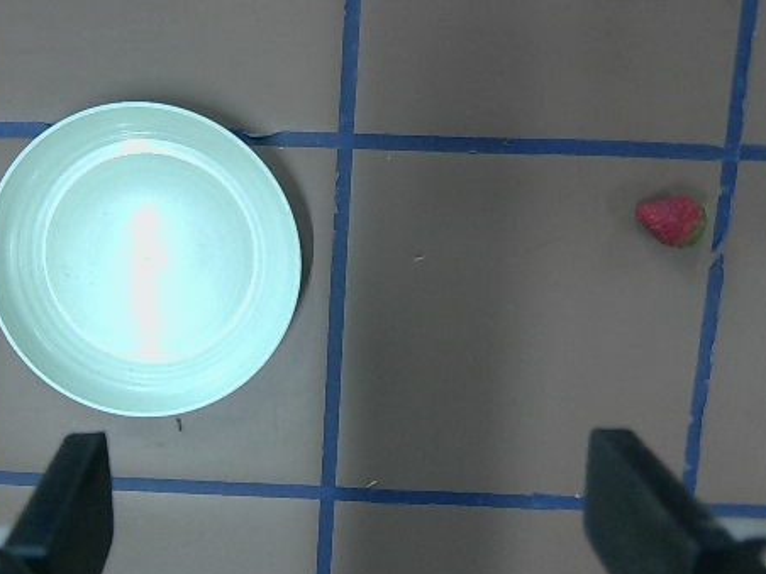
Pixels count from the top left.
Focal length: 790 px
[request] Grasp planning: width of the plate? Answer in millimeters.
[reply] Close to 200 mm.
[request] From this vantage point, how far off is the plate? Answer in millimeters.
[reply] Close to 511 mm.
